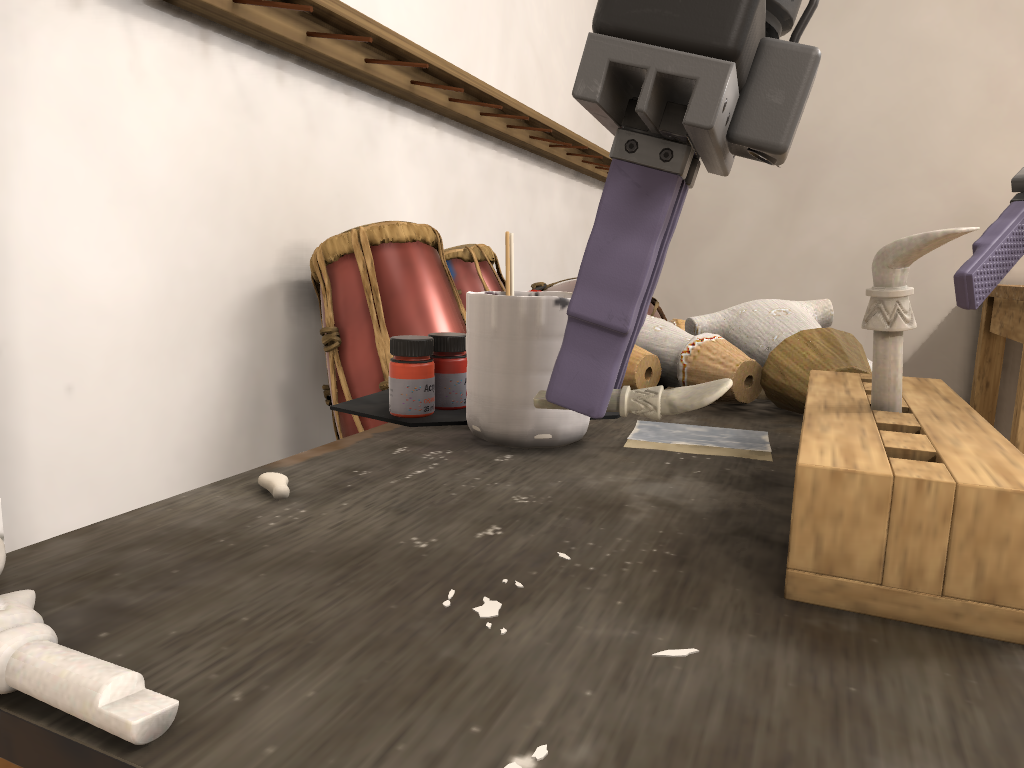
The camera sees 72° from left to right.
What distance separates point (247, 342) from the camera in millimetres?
873

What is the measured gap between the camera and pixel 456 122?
1.302 m

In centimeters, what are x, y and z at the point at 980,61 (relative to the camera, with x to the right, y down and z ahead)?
(127.7, -87.9, 191.7)

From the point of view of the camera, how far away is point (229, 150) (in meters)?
0.821

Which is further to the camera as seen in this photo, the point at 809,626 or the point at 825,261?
the point at 825,261

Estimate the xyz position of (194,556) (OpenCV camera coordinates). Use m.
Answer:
(-0.129, 0.070, 0.285)

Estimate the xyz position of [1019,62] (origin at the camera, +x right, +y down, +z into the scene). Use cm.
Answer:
(135.9, -86.1, 188.4)

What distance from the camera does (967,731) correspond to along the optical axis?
0.186 meters

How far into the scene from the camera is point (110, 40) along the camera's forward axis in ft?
2.220

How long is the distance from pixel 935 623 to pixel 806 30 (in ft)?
7.447

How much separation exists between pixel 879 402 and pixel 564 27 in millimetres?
1669

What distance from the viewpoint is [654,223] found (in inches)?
10.04

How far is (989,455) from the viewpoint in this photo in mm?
267

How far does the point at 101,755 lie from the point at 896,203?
2.317m

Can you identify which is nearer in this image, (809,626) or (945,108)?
(809,626)

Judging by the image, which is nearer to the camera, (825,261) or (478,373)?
(478,373)

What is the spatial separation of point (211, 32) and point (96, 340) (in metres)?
0.368

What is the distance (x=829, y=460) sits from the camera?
255 millimetres

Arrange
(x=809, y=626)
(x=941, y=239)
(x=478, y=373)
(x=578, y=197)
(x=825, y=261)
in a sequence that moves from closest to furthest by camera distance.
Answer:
(x=809, y=626) < (x=941, y=239) < (x=478, y=373) < (x=578, y=197) < (x=825, y=261)

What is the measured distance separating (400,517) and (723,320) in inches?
17.44

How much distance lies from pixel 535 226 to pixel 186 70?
1023 millimetres

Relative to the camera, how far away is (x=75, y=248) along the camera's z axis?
0.663m

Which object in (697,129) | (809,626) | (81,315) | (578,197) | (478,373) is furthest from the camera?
(578,197)
